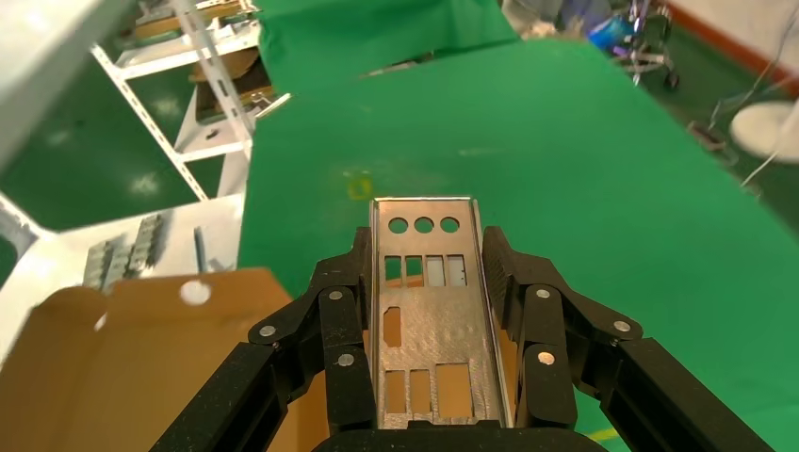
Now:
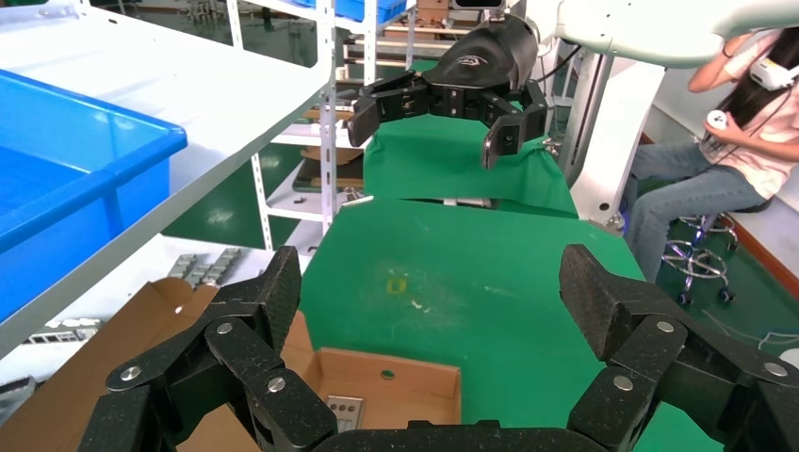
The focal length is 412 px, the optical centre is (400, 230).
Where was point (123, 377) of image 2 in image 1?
on the gripper
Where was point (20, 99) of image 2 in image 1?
out of view
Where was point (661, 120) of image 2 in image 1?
out of view
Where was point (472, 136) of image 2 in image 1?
out of view
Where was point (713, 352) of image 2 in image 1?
on the gripper
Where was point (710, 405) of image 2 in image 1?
on the gripper
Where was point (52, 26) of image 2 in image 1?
out of view
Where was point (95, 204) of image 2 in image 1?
out of view
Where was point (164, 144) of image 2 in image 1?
out of view
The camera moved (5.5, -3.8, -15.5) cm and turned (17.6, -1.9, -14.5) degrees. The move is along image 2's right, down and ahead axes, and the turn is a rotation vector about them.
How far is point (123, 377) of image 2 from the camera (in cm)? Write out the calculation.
Same point in image 1: it moves with the camera, so can't triangulate
Estimated depth ≈ 9.0 cm
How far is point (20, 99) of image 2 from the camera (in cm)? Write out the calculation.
Same point in image 1: out of view, so can't triangulate
Estimated depth ≈ 34.5 cm
